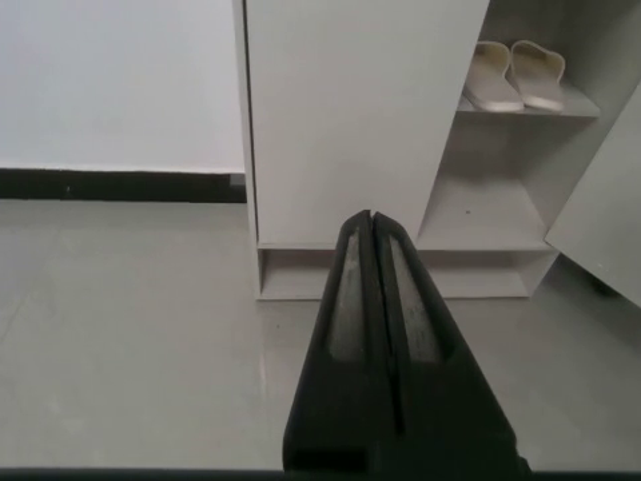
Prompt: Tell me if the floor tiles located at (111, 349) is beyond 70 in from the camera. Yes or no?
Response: No.

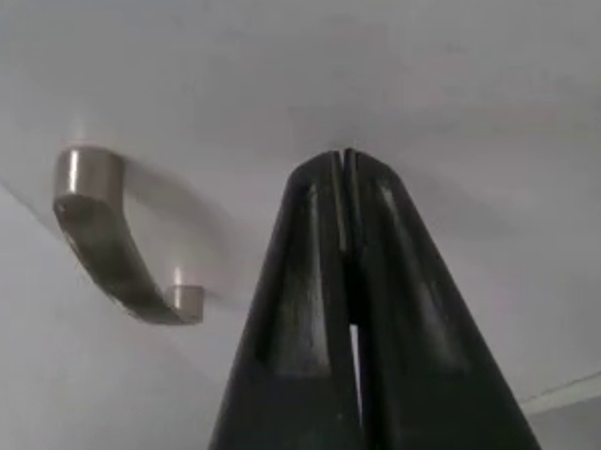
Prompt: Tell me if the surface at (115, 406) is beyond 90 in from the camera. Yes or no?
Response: No.

